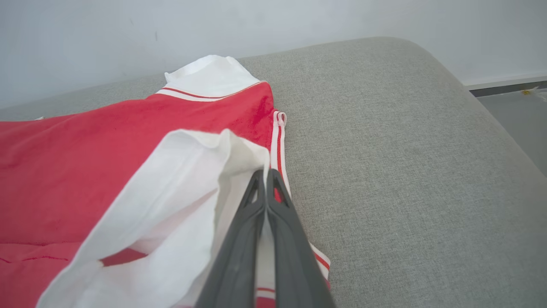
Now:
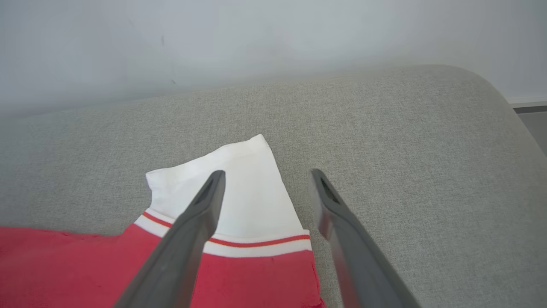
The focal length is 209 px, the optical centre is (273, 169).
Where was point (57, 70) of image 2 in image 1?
[57, 61]
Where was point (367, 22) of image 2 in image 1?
[316, 10]
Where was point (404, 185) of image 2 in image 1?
[339, 98]
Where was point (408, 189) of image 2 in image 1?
[342, 100]
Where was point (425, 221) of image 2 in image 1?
[356, 117]
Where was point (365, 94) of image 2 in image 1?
[311, 50]
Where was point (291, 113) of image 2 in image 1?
[252, 64]
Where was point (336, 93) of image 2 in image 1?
[288, 51]
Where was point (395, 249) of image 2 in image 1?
[331, 135]
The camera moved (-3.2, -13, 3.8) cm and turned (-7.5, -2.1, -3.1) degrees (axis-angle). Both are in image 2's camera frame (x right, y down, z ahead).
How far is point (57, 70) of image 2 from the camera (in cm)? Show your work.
Match in image 1: (57, 61)
Lens distortion: too large to triangulate
Estimated depth ~ 37.8 cm
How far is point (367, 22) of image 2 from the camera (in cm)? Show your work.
Match in image 1: (316, 10)
Lens distortion: small
Corrected for the turn = (316, 10) rotated by (7.5, 2.1, 3.1) degrees = (340, -37)
Disparity in y = -37 - 22 = -59 px
Pixels from centre = -37 - 169 = -206 px
Depth = (focal length * move down - pixels from centre * move ahead) / disparity = (209 * (-13) - (-206) * 3.8) / (-59) = (-2717 - (-782.8)) / (-59) = -1934.2 / (-59) = 32.8 cm
